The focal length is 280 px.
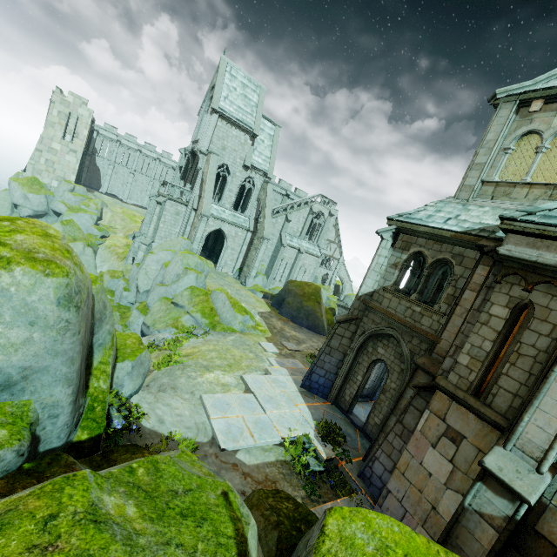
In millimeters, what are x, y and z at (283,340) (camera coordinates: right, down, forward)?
(325, 4224, 18906)

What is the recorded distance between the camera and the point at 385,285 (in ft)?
38.0

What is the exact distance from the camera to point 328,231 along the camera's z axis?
44312 mm

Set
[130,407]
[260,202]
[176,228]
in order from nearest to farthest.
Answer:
[130,407]
[176,228]
[260,202]

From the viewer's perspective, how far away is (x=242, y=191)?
38375mm

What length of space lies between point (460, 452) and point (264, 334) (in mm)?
13517

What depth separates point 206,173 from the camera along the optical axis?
89.8ft

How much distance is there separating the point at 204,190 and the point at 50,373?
2565 cm

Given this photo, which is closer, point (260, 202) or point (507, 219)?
point (507, 219)

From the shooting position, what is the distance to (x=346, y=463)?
9.16 meters

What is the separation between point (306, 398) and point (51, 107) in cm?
5100

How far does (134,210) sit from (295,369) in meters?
52.6

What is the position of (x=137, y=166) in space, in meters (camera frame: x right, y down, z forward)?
(-28.83, -22.80, 56.78)

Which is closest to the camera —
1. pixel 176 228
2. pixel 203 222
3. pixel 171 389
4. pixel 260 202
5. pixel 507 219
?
pixel 507 219

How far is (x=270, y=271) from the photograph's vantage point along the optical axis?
36656 millimetres

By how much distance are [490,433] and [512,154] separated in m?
9.67

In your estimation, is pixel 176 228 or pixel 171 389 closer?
pixel 171 389

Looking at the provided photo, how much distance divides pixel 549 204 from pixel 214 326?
626 inches

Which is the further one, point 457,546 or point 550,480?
point 457,546

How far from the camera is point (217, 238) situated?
3872 cm

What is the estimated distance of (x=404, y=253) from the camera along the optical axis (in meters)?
11.2

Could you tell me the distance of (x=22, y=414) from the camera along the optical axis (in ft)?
10.7

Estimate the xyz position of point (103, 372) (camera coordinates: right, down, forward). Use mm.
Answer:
(-3414, 1838, 5422)
